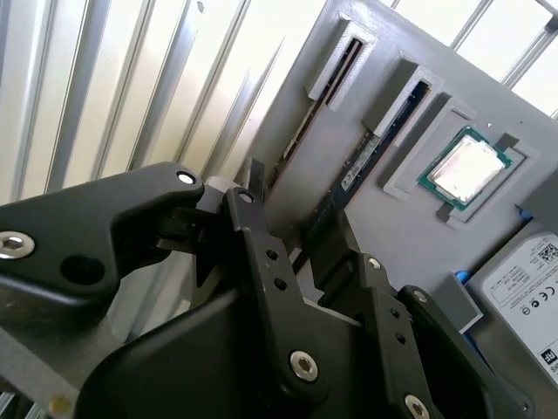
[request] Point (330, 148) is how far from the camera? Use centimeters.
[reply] about 19.2 centimeters
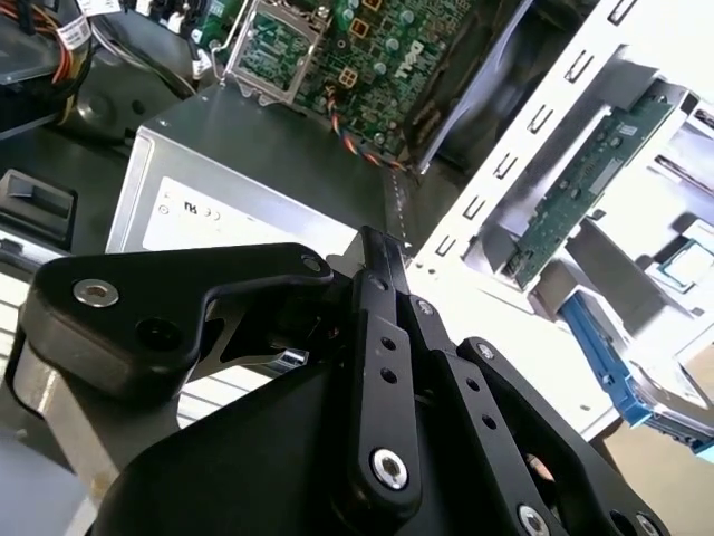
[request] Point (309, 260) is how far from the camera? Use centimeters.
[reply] about 11.1 centimeters
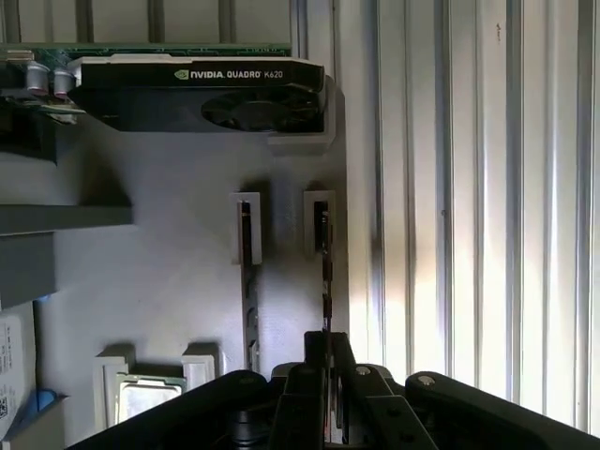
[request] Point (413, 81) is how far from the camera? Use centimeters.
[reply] about 20.1 centimeters
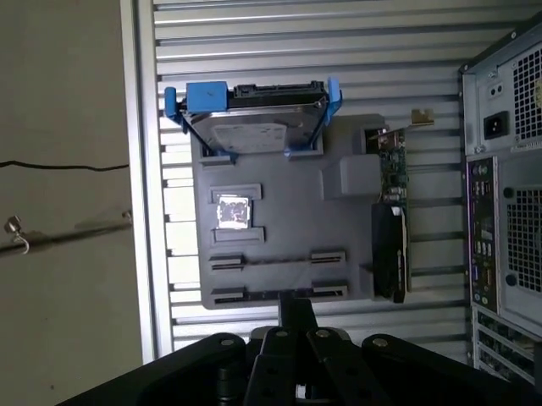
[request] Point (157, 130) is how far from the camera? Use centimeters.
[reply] about 37.7 centimeters
